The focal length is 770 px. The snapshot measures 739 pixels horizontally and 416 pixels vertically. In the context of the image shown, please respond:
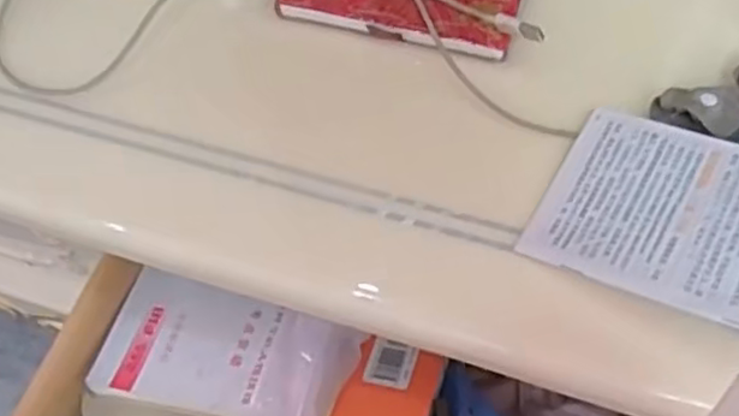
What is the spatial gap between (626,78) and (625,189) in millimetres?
94

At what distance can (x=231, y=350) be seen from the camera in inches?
19.35

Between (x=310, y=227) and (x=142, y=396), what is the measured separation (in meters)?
0.163

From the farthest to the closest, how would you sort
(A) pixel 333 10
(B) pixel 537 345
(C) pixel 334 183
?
(A) pixel 333 10 → (C) pixel 334 183 → (B) pixel 537 345

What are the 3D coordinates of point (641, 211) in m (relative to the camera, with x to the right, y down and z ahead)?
(0.140, 0.002, 0.392)

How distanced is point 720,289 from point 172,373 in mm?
322

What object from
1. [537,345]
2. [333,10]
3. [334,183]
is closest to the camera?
[537,345]

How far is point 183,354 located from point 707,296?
314mm

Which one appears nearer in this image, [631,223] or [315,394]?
[631,223]

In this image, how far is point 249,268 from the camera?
0.406m

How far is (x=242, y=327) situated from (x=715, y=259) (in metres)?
0.288

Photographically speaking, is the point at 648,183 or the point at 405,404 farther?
the point at 405,404

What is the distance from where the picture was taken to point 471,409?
1.463ft

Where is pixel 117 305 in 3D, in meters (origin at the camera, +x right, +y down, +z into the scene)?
(-0.164, 0.064, 0.514)

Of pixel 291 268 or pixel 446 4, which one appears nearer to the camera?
pixel 291 268

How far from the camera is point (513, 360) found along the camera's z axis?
383mm

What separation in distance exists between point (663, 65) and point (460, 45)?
13.0 centimetres

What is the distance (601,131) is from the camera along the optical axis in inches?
16.79

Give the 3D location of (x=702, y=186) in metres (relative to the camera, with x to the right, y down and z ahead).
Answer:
(0.172, -0.011, 0.390)

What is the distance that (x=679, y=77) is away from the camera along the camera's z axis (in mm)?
462

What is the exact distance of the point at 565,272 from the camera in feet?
1.252

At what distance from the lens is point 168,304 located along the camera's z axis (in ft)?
1.703

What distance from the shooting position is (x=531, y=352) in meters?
0.381
